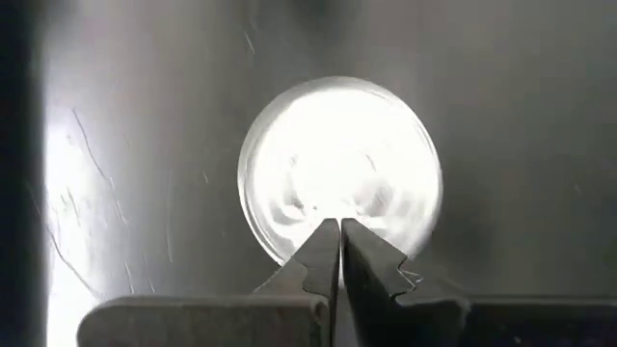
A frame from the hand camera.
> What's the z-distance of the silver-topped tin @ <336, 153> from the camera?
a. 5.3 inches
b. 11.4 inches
a.
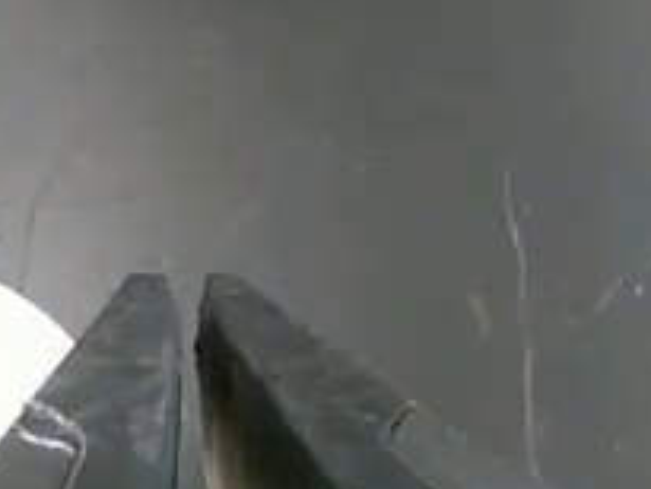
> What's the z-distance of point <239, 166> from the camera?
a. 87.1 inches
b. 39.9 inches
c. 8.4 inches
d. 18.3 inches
c.
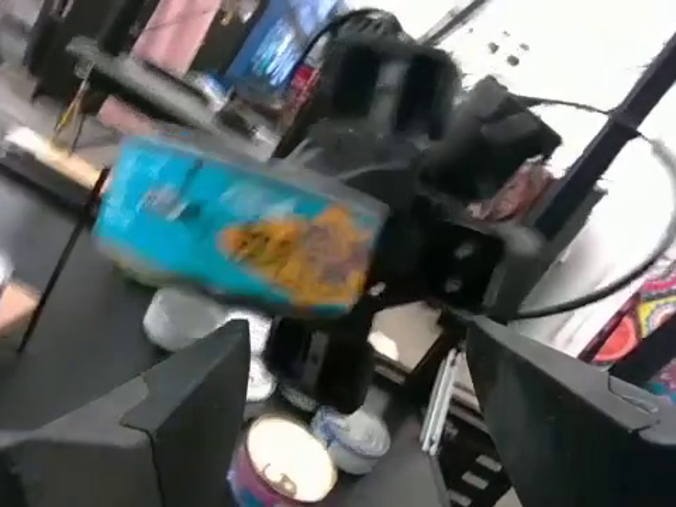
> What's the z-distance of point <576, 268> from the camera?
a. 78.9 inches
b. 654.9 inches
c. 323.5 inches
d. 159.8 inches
d.
